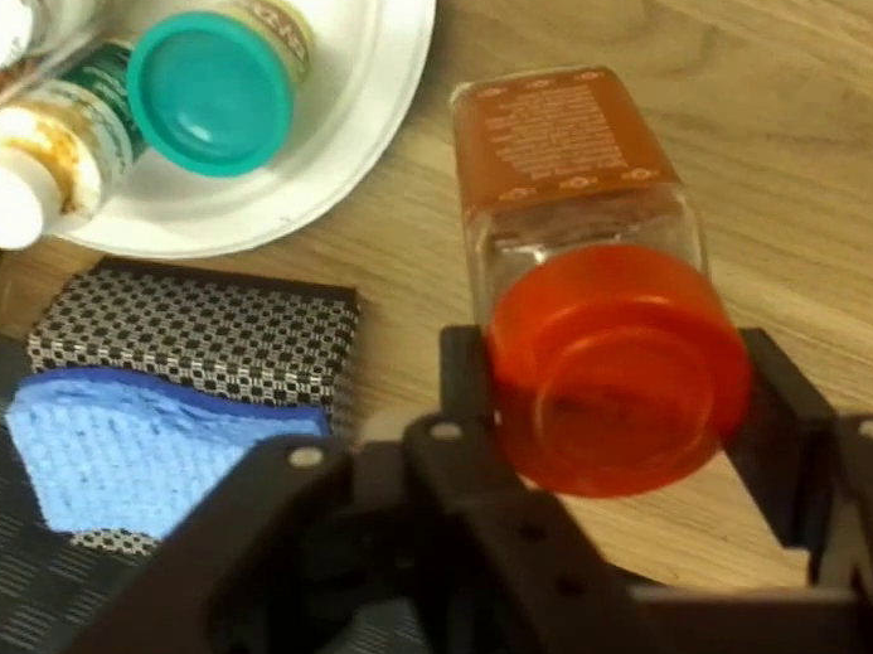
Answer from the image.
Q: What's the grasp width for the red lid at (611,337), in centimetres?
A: 4 cm
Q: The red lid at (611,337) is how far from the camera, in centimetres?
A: 14 cm
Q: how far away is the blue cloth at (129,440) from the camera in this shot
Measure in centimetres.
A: 32 cm
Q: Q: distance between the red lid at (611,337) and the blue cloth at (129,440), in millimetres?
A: 232 mm
